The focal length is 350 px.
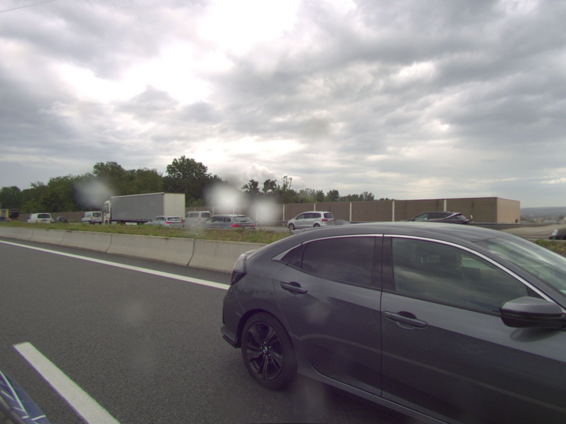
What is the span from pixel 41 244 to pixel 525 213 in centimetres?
3390

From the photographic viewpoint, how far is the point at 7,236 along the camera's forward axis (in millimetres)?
27217

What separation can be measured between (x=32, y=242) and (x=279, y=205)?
2797cm

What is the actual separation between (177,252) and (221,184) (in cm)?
6572

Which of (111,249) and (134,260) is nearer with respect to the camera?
(134,260)

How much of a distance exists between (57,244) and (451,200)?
29962 mm

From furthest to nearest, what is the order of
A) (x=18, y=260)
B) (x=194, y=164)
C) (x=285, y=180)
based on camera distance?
(x=194, y=164)
(x=285, y=180)
(x=18, y=260)

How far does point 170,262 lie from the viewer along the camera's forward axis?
36.2 feet

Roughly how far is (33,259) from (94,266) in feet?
13.2

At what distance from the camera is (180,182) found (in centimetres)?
6855

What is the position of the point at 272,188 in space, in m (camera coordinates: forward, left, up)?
(55.89, 1.55, 3.71)

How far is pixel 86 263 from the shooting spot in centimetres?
1174

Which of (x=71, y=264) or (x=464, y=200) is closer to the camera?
(x=71, y=264)

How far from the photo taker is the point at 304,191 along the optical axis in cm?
6345

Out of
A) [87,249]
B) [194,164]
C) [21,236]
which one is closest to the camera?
[87,249]

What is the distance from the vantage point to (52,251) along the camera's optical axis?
1648 cm

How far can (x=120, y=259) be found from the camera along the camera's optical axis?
41.8 feet

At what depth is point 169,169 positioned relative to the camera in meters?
70.9

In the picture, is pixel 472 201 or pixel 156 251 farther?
pixel 472 201

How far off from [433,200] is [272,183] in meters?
27.4

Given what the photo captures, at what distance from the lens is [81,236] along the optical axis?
55.7 ft

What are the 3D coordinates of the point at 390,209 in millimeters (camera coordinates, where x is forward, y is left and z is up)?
(35384, -10804, 273)

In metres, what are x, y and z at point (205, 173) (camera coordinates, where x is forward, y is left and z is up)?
(74.29, 16.16, 7.85)
